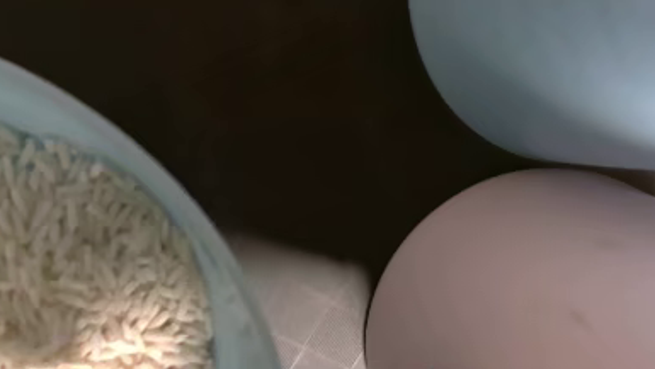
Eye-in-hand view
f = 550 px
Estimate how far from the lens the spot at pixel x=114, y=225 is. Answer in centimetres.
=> 10.1 centimetres
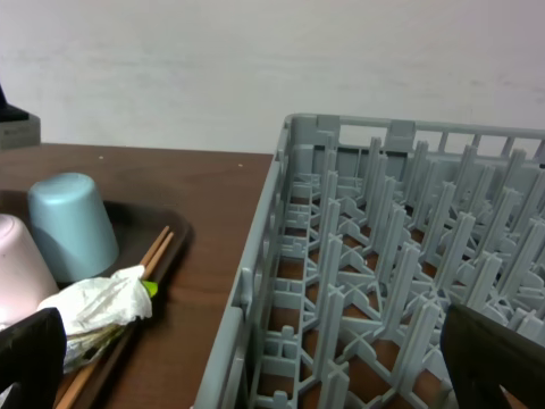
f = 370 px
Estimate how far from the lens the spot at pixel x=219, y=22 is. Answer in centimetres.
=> 51.5 centimetres
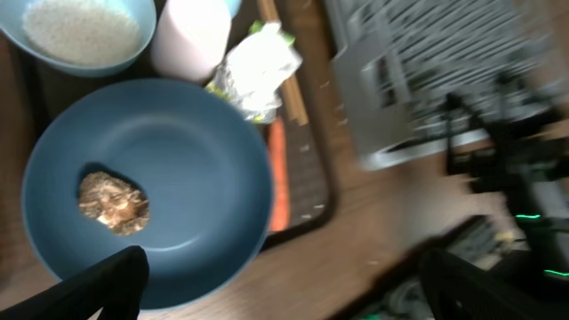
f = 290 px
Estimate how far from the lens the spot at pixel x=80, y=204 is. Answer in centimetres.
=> 24.8 centimetres
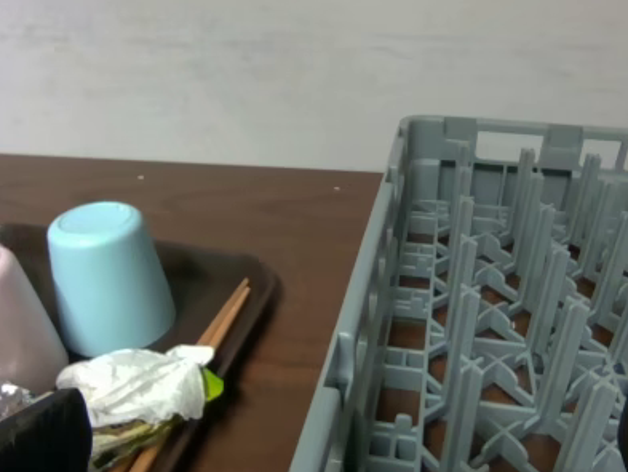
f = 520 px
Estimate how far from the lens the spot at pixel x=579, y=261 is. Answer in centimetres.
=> 42.7 centimetres
